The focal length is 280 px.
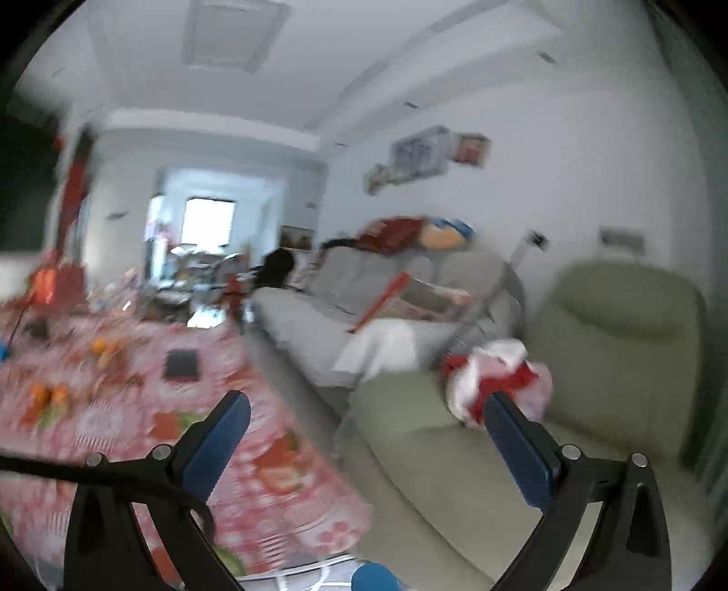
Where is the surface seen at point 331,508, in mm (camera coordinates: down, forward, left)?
(182, 211, 33)

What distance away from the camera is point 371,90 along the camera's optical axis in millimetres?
2263

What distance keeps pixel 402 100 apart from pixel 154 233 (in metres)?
4.807

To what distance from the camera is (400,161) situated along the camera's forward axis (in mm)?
2378

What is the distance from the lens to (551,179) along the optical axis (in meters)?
1.178

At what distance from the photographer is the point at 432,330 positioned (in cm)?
90.0

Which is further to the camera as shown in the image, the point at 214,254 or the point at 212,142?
the point at 214,254

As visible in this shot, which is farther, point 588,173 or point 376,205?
point 376,205

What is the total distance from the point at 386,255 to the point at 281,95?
2319mm

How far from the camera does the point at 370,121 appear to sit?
2.492 m

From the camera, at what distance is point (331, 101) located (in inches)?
100.76

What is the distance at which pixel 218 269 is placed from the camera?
5.264m

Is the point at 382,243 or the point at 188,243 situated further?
the point at 188,243

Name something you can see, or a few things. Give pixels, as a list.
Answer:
- pale green upholstered armchair (614, 346)

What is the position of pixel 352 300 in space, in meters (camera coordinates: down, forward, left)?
(-0.081, 2.226, 0.112)

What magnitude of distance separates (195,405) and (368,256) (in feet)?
6.926

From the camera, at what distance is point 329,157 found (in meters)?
3.650

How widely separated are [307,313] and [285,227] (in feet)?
12.234
